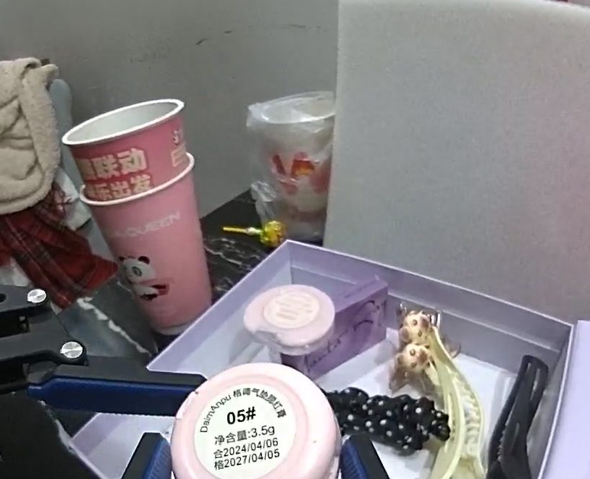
Nearer to camera: the black clip located at (512, 448), or the open lavender box located at (193, 339)? the black clip
What's the depth to point (534, 227)? Around 10.1 inches.
Could you estimate how far the white foam sheet located at (555, 158) is from the camera? 9.2 inches or so.
camera to the round pink compact located at (255, 448) distance pls It's 4.2 inches away.
How far away does point (470, 472) sit from the point where this was shot? That's 7.9 inches.
how far is the black clip located at (512, 448) from the cream hair clip located at (454, 412) in real life Roughly 1.6 inches in a straight line.
How much farther away does point (7, 406) sit than the cream hair clip located at (454, 412)? Point (7, 406) sits 2.4 inches further back.
Estimate depth: point (90, 198). Maybe 11.2 inches.
